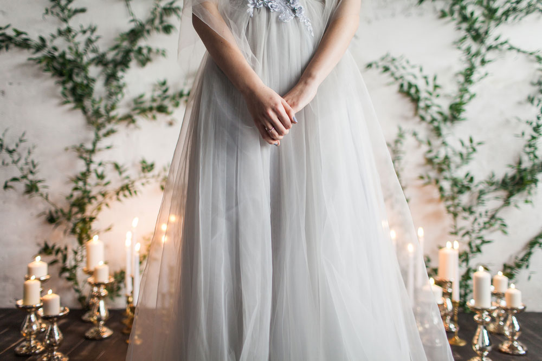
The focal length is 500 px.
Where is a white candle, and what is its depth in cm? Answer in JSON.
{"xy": [136, 273], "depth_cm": 159.4}
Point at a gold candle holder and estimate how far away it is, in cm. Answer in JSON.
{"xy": [99, 311], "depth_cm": 157.9}
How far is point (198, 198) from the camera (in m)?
0.98
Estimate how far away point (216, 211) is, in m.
0.97
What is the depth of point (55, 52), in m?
1.78
